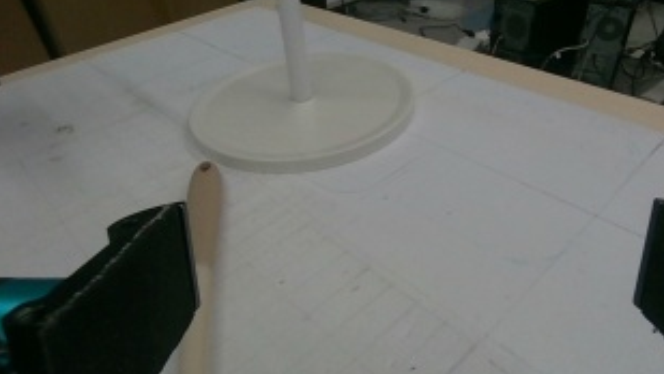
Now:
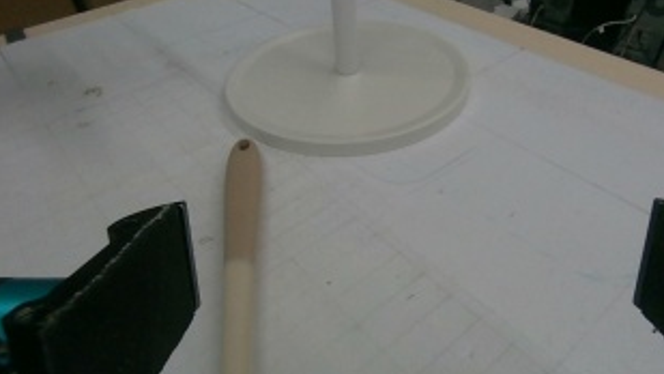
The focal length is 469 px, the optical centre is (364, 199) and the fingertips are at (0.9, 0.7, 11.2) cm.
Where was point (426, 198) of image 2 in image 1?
[372, 204]
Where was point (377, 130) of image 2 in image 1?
[327, 147]
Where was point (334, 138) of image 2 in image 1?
[288, 156]
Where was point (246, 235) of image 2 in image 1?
[206, 245]
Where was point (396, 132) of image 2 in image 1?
[345, 148]
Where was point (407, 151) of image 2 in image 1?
[356, 165]
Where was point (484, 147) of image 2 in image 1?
[427, 157]
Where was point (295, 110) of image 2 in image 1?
[253, 134]
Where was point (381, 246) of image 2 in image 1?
[330, 247]
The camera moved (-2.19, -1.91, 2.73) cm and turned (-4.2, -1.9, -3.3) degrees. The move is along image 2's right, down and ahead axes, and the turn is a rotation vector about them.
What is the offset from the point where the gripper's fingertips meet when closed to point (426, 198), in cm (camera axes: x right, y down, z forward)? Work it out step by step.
Same point in image 1: (372, 204)
Lens distortion: small
Corrected for the turn = (372, 204) rotated by (4.2, 1.9, 3.3) degrees = (388, 170)
Shift in x = 388 - 426 = -38 px
Pixels from centre = 388 - 364 = 24 px
Depth = (focal length × move right - pixels from centre × move ahead) / shift = (469 × (-2.19) - 24 × 2.73) / (-38) = (-1027.11 - 65.52) / (-38) = -1092.63 / (-38) = 28.8 cm
Right of the camera = (x - centre x) × depth / focal length = (426 - 364) × 28.8 / 469 = 3.8 cm
Down from the camera = (y - centre y) × depth / focal length = (198 - 199) × 28.8 / 469 = -0.1 cm
From the fingertips = (right, down, depth) - fingertips = (3.8, -0.1, 28.8) - (0.9, 0.7, 11.2) = (2.9, -0.8, 17.6) cm
Between the fingers? no
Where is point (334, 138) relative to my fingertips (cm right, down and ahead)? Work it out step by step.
Same point in image 1: (288, 156)
Lens distortion: small
Corrected for the turn = (288, 156) rotated by (4.2, 1.9, 3.3) degrees = (307, 117)
Shift in x = 307 - 334 = -27 px
Pixels from centre = 307 - 364 = -57 px
Depth = (focal length × move right - pixels from centre × move ahead) / shift = (469 × (-2.19) - (-57) × 2.73) / (-27) = (-1027.11 - (-155.61)) / (-27) = -871.5 / (-27) = 32.3 cm
Right of the camera = (x - centre x) × depth / focal length = (334 - 364) × 32.3 / 469 = -2.1 cm
Down from the camera = (y - centre y) × depth / focal length = (138 - 199) × 32.3 / 469 = -4.2 cm
From the fingertips = (right, down, depth) - fingertips = (-2.1, -4.2, 32.3) - (0.9, 0.7, 11.2) = (-3.0, -4.9, 21.1) cm
Between the fingers? no
